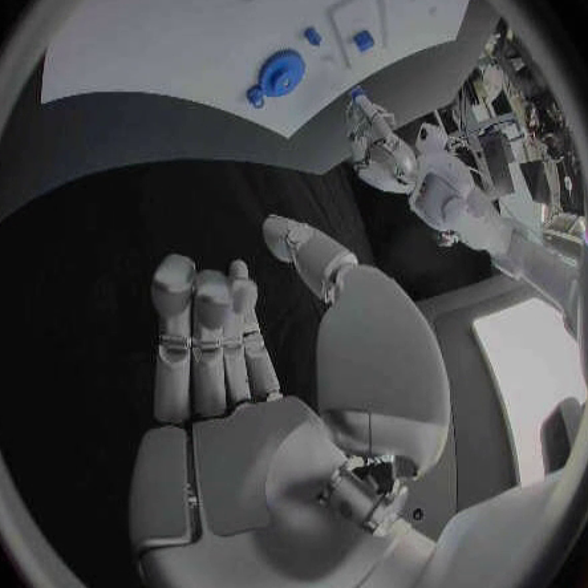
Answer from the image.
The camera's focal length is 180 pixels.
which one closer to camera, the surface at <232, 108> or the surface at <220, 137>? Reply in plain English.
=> Pretty sure it's the surface at <232, 108>.
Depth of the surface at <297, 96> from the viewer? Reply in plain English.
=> Roughly 0.221m.
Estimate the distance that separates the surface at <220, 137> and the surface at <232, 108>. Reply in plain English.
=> Around 0.057m.
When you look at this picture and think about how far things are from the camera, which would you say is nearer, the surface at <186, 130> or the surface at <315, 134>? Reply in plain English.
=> I'd say the surface at <186, 130>.
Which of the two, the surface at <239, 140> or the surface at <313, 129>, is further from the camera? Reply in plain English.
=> The surface at <313, 129> lies farther out.
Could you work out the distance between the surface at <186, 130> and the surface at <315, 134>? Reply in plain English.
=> Straight line: 0.325m.
